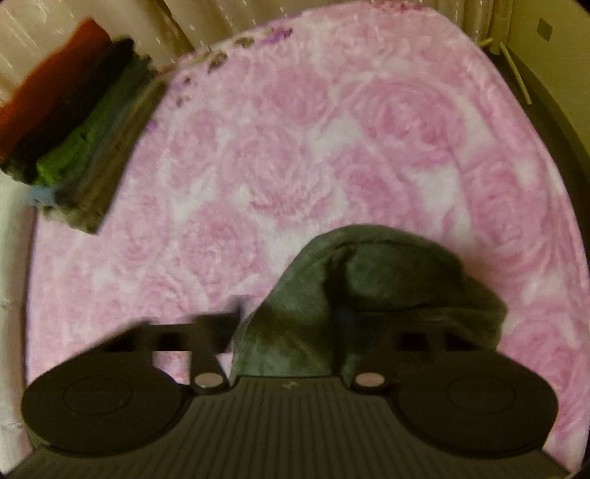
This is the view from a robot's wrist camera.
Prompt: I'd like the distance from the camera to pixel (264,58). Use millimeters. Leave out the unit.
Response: 372

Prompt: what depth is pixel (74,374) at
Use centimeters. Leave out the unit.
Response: 5.1

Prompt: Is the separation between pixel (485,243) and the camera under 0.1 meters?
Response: no

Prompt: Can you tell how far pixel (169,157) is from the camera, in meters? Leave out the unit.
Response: 0.364

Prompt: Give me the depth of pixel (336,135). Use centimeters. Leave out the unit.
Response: 28.3

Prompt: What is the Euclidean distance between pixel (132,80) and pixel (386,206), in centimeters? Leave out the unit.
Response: 45.0

